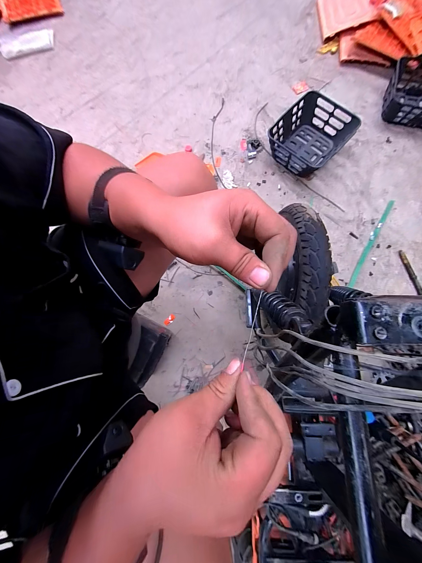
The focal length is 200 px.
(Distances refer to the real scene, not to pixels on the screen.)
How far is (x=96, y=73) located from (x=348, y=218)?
5.048 feet

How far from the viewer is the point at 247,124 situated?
104.9 cm

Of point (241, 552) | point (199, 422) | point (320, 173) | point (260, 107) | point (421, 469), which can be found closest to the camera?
point (199, 422)

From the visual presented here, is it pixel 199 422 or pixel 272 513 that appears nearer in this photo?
pixel 199 422

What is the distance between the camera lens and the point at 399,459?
25.62 inches

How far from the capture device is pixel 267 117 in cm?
98.8

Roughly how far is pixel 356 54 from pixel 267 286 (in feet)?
5.69

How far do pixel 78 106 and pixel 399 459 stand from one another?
6.707 feet

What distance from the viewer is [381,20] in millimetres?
1058

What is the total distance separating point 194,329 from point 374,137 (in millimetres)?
1283

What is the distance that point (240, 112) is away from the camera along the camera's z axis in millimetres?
1031

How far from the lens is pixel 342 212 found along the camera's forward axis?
0.88 meters

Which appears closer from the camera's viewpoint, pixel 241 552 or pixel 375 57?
pixel 241 552

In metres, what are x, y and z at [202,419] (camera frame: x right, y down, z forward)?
(-0.006, 0.096, 0.136)

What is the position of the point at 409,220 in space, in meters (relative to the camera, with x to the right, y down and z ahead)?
(0.874, -0.267, 0.861)

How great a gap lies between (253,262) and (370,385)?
5.00 inches

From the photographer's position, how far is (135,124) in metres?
1.01

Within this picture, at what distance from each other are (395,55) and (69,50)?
1752 millimetres

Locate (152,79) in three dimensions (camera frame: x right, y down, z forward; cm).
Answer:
(-31.2, -107.0, 103.8)

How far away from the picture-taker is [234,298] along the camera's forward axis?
0.81 m

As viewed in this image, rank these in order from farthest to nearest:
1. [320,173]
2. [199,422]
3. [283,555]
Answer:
[320,173] > [283,555] > [199,422]

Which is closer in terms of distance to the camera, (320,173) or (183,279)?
(183,279)

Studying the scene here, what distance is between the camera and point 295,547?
41.9 cm
